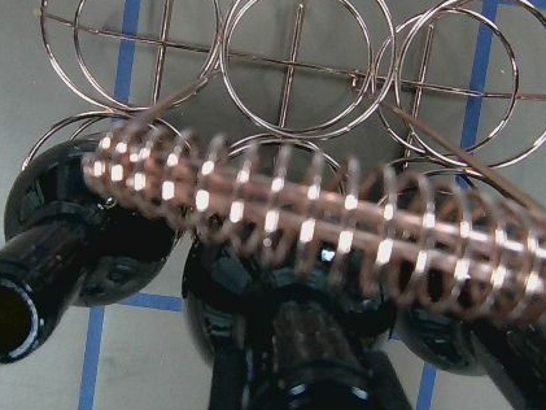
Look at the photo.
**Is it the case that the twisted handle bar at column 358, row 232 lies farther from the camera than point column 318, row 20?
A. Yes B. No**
B

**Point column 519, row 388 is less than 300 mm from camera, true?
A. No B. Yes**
B

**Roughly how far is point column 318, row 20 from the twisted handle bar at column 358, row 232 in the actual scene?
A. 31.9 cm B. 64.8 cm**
A

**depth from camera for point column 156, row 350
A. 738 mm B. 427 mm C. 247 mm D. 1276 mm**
B

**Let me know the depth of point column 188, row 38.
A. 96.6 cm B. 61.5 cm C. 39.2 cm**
C

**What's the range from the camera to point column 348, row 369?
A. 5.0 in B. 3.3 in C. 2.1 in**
A

